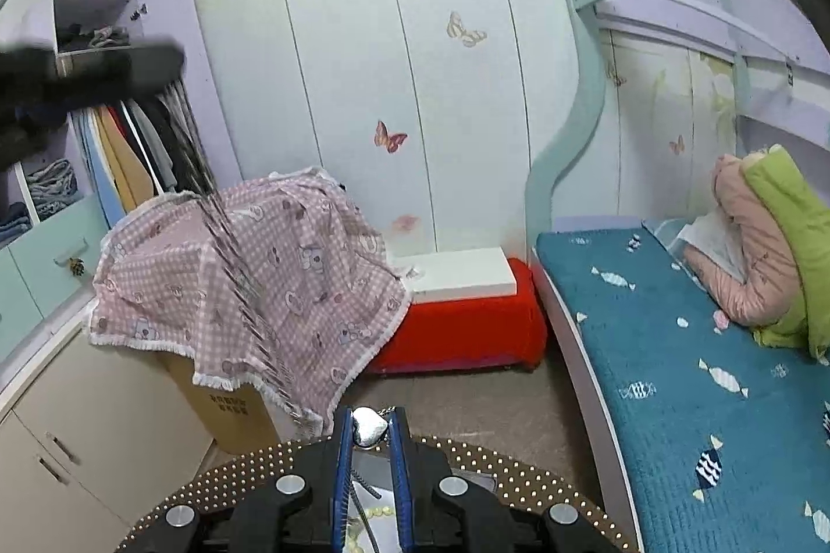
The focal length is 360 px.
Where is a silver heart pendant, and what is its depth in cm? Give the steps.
Pixel: (369, 426)
Edges: (368, 407), (372, 445)
Apparent span = √((372 − 368)² + (445 − 407)²) = 38 px
Real span ≈ 1.4 cm
Depth = focal length × real span / apparent span = 360 × 1.4 / 38 = 13.3 cm
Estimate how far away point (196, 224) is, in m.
0.87
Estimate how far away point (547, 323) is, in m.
1.28
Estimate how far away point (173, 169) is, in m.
1.08
